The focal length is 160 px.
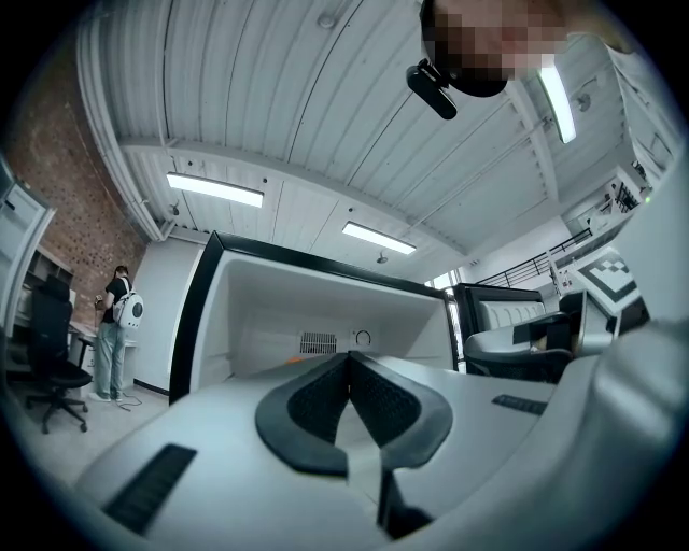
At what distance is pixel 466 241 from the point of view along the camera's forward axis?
262.3 cm

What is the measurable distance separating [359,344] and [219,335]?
12.84 inches

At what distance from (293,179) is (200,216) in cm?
193.8

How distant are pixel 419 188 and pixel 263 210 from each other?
6.860 ft

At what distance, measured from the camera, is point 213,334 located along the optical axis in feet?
0.452

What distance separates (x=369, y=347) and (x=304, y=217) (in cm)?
219.0

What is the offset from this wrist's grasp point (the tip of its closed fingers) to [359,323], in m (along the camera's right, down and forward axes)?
(0.027, 0.076, 0.311)

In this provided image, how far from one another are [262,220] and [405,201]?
6.771 feet

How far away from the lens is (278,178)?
4.757 feet

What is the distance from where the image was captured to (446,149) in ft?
4.148

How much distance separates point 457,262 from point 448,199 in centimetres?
172.0

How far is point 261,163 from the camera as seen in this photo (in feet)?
4.310

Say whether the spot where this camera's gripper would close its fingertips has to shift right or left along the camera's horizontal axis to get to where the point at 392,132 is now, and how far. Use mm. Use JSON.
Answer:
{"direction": "right", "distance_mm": 424}

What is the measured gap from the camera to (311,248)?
2930 millimetres

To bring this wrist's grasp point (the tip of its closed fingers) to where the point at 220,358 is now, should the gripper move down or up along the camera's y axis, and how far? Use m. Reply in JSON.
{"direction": "down", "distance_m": 0.052}

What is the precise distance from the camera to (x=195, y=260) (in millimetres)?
2419

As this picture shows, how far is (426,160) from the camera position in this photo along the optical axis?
4.676 feet

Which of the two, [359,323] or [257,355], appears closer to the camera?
[257,355]

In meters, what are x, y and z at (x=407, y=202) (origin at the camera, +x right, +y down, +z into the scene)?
(0.814, -0.956, 1.977)

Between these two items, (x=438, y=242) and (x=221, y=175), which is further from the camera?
(x=438, y=242)

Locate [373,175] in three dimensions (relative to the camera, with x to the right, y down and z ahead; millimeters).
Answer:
(302, -1110, 1644)

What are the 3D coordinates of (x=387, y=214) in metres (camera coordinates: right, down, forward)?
(0.514, -0.756, 1.935)

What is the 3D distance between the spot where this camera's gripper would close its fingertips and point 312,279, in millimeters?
111

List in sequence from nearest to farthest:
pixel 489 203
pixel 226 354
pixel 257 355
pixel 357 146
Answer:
pixel 226 354 → pixel 257 355 → pixel 357 146 → pixel 489 203

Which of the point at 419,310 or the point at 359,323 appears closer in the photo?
the point at 419,310

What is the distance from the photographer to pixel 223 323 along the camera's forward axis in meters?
0.166

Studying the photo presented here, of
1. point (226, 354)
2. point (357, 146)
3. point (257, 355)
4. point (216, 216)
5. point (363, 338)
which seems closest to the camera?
point (226, 354)
